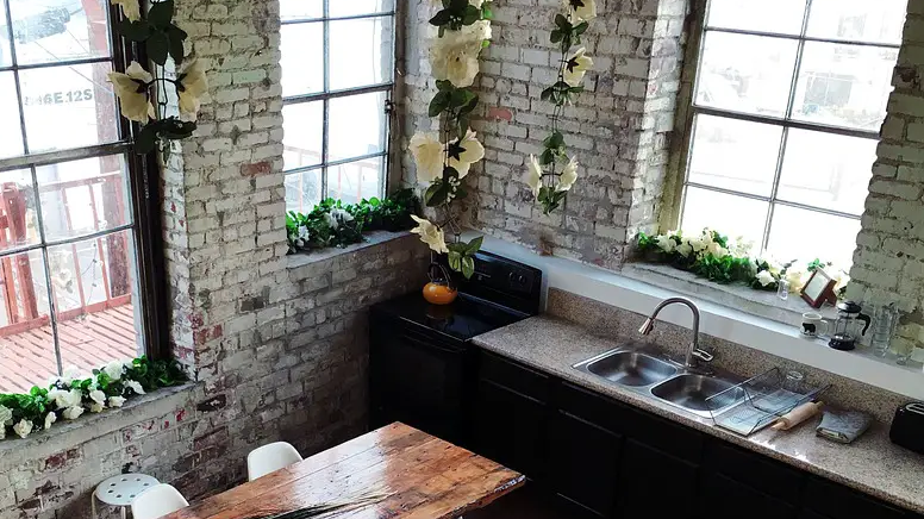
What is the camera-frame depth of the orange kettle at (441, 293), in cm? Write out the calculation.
Opposite edges: (421, 290), (456, 296)
Physical size across the line of sight ≈ 21.3 cm
Size in pixels = √((456 − 421)² + (296 − 290)²) = 36 px
Focal length ≈ 1060 px
Depth = focal length × physical size / size in pixels = 1060 × 21.3 / 36 = 627.2 cm
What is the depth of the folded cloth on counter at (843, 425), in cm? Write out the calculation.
Opposite edges: (817, 424), (867, 429)
Physical size across the line of sight ≈ 23.8 cm
Size in pixels = √((867 − 817)² + (429 − 424)²) = 50 px
Depth = focal length × physical size / size in pixels = 1060 × 23.8 / 50 = 504.6 cm
